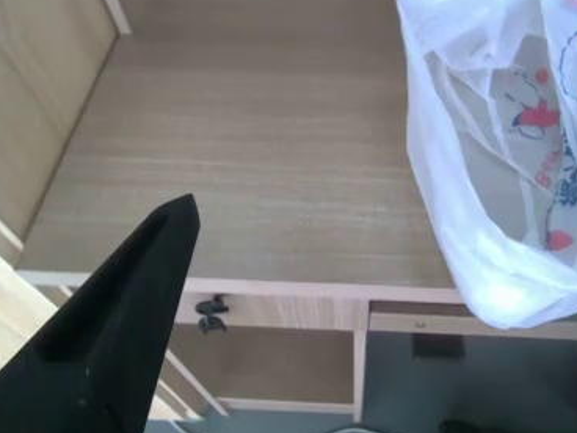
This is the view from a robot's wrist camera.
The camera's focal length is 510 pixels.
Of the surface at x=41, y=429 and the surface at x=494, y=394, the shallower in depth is the surface at x=41, y=429.
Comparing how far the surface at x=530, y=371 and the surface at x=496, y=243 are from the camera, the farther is the surface at x=530, y=371.
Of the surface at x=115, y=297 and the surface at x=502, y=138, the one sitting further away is the surface at x=502, y=138.
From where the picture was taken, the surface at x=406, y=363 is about 104.9 centimeters away.
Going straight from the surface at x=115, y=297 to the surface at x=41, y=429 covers 2.8 centimeters.
